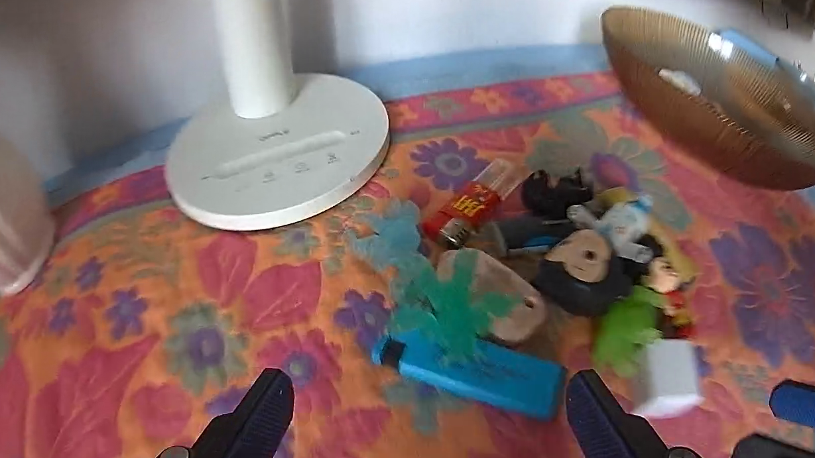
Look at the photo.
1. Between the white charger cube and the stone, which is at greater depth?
the stone
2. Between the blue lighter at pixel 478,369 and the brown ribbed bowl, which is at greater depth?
the brown ribbed bowl
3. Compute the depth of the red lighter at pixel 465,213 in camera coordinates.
21.8 centimetres
